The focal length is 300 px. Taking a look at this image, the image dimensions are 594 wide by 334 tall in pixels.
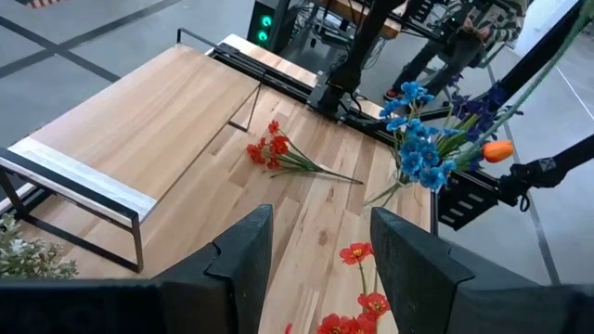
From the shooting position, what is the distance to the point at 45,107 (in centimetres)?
161.8

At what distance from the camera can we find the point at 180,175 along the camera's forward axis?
440 mm

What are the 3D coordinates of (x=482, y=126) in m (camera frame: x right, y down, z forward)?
(0.313, -0.073, 0.510)

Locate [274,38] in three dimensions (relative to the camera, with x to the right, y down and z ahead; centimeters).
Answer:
(-16.0, -84.9, 194.3)

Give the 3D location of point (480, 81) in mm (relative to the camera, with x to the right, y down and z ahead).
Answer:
(2314, -1127, 3801)

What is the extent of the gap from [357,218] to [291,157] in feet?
0.682

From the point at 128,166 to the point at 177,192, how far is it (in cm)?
17.3

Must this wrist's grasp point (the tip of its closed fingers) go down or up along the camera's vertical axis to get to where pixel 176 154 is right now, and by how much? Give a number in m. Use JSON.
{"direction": "up", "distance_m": 0.042}

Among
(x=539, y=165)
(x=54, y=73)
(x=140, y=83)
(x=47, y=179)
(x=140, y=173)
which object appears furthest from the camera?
(x=54, y=73)

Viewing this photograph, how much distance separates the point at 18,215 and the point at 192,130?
0.963ft

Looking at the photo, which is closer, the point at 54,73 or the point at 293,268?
the point at 293,268

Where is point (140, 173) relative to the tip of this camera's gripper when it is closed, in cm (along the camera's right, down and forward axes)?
(-23.1, -1.3, 30.8)

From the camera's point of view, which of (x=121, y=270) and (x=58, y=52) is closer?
(x=121, y=270)

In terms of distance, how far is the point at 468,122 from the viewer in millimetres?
520

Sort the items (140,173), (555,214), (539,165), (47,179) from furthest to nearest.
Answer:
(555,214), (539,165), (140,173), (47,179)

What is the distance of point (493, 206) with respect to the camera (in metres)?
0.910

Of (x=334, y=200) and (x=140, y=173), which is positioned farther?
(x=334, y=200)

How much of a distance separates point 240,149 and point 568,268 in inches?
103.68

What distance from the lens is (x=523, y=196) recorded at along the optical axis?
0.887 meters

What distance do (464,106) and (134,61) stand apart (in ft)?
7.173

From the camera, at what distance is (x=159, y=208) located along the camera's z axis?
1.807ft

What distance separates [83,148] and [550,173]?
1.039 meters

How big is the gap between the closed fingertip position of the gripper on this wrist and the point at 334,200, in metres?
0.594

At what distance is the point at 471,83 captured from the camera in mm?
3652

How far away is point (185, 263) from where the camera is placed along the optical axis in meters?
0.065

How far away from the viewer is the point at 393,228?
0.086 m

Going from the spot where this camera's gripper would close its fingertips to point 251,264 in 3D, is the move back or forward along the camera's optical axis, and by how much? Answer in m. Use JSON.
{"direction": "back", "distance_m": 0.035}
